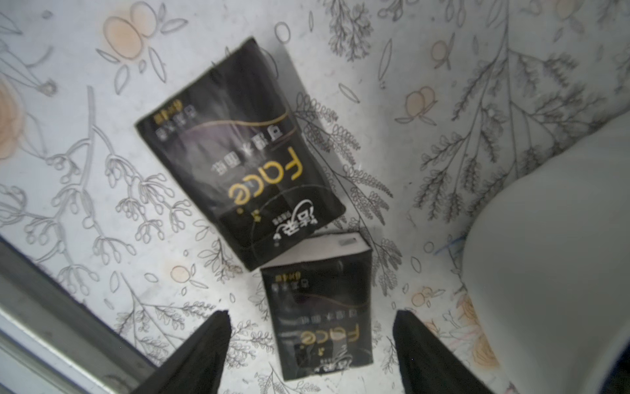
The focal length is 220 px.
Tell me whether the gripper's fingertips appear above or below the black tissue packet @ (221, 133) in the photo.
below
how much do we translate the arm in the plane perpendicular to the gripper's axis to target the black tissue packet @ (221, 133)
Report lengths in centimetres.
2.9 cm to the left, then 7.4 cm up
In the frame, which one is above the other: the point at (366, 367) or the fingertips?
the fingertips
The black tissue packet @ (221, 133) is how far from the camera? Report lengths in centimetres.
6.9 cm
